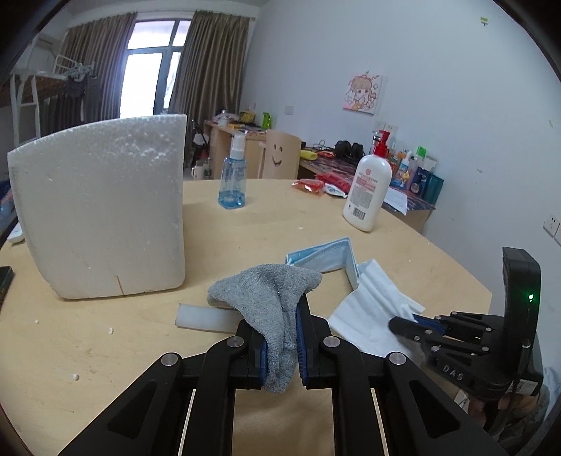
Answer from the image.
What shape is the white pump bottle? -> It is tall with rounded, flattened sides and a narrow pump top.
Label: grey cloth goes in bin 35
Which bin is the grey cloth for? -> Bin 35
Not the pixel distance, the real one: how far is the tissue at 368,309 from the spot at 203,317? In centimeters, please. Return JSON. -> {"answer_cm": 16.6}
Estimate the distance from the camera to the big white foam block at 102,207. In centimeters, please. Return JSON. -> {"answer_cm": 11.9}
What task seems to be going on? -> Picking up a cloth item
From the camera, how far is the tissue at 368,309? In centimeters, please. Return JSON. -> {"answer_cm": 21.2}
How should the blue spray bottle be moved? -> Keep it upright
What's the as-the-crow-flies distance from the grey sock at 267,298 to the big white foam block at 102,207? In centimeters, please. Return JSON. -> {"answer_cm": 14.0}
